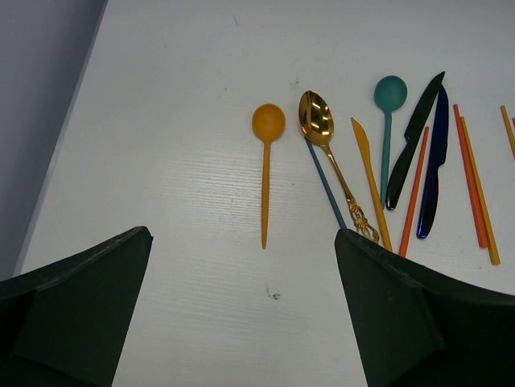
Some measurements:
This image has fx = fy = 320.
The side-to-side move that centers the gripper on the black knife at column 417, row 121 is 211 millimetres to the right.
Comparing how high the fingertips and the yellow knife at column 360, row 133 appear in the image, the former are lower.
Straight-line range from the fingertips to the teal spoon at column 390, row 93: 342 millimetres.
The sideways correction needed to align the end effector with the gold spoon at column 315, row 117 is 78 millimetres to the right.
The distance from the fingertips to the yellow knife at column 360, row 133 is 300 millimetres.
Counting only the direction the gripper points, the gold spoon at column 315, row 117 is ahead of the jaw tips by 233 millimetres.
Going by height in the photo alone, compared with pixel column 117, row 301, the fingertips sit higher.
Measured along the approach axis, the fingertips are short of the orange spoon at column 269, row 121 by 237 millimetres.
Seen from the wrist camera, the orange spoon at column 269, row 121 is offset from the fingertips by 22 millimetres to the right.
